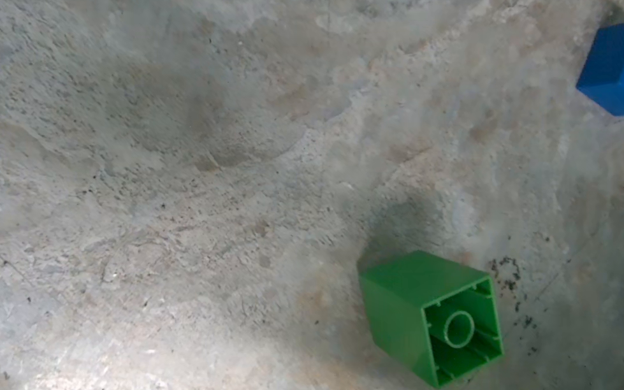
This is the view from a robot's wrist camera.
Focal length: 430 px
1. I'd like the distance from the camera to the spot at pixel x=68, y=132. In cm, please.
14.1 centimetres
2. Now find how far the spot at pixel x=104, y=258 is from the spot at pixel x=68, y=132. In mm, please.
47 millimetres
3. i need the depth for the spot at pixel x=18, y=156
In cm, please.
13.4 centimetres
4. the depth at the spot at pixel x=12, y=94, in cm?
13.1 centimetres
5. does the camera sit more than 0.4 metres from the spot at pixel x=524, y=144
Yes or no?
No
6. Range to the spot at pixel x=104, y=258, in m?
0.152 metres
